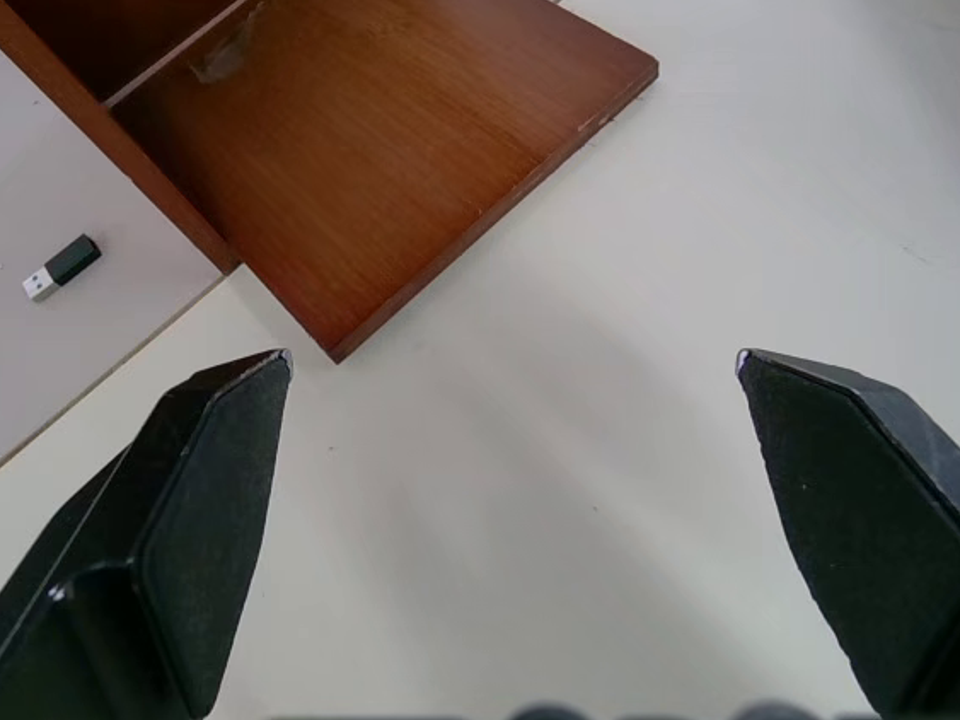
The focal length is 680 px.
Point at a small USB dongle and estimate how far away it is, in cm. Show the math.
Position in the image: (80, 253)
Opposite edges: (27, 294), (95, 243)
Apparent size = √((95 − 27)² + (294 − 243)²) = 85 px
Actual size ≈ 3.7 cm
Depth = focal length × actual size / apparent size = 680 × 3.7 / 85 = 29.6 cm
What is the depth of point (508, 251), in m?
0.241
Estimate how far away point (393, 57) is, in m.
0.288
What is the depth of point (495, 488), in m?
0.205
